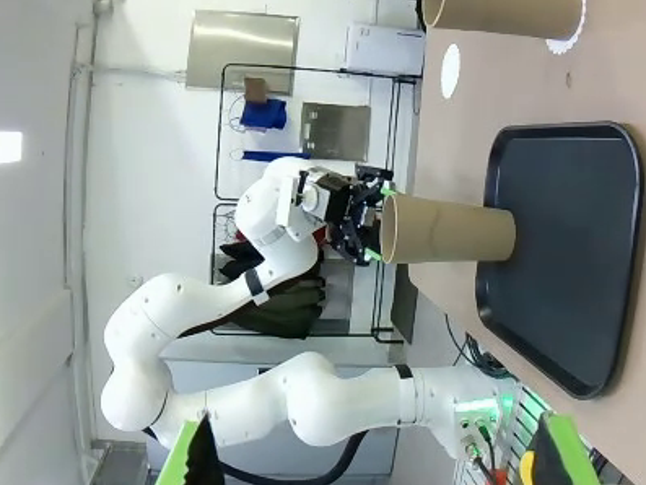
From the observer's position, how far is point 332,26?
4235 millimetres

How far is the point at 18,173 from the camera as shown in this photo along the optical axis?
3099 mm

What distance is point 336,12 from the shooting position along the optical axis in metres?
4.225

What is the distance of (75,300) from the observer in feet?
13.709

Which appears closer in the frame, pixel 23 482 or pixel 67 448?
pixel 23 482

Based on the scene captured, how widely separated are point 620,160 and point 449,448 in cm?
73.0

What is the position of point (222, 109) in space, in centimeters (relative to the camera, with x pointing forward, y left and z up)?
(424.8, 75.2, 98.2)

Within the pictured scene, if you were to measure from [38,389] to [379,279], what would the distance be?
101.90 inches

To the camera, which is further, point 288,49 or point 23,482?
point 288,49

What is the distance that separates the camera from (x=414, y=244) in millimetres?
678

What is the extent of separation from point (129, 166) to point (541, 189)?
404.1 centimetres

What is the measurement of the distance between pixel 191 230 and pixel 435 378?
3.555 meters

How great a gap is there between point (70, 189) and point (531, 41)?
3857mm

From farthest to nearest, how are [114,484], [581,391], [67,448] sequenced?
[114,484] > [67,448] > [581,391]

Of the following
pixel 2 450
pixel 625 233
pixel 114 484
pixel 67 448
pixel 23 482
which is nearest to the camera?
pixel 625 233

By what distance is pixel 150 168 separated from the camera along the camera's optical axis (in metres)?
4.277

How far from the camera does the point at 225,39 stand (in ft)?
13.745

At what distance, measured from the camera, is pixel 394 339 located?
4385 mm

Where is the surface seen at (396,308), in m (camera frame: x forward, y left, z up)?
(4.451, -0.558, -0.503)

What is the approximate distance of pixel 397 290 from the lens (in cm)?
445.4

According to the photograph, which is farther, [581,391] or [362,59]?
[362,59]

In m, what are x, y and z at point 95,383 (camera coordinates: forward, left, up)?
(4.460, 1.868, -1.124)

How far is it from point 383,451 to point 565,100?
14.187 feet
